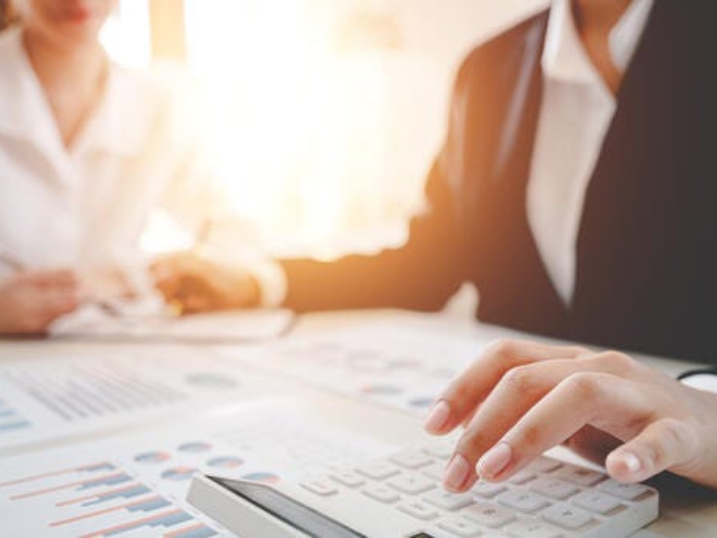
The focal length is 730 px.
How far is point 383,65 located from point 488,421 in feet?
8.04

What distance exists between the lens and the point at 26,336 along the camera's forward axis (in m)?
0.91

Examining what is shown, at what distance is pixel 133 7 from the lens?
8.86 ft

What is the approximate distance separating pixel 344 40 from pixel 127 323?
2148 mm

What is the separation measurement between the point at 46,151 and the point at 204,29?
1.82 metres

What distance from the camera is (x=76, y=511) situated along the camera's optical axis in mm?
397

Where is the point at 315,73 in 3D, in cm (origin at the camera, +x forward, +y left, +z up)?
(283, 17, 75)

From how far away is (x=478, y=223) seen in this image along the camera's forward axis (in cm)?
109

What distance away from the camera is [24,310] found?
89cm

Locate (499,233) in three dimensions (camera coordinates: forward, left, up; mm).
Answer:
(1049, -199, 50)

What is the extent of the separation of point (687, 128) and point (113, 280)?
30.6 inches

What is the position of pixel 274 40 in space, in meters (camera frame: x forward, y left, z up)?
(2.94, 0.34, 0.92)

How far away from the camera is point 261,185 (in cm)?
291

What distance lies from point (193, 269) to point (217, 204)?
1.57 feet

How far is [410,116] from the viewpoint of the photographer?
2820 millimetres

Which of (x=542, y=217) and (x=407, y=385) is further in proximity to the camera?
(x=542, y=217)

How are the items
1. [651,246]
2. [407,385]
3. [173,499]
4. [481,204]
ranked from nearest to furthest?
[173,499] < [407,385] < [651,246] < [481,204]

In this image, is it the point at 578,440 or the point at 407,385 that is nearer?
the point at 578,440

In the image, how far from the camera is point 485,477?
37 centimetres

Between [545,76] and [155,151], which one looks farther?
[155,151]

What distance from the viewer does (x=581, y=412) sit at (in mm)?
392

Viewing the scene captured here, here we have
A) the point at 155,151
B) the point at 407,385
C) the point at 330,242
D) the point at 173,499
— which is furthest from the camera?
the point at 330,242

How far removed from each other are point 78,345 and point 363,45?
2.19 m
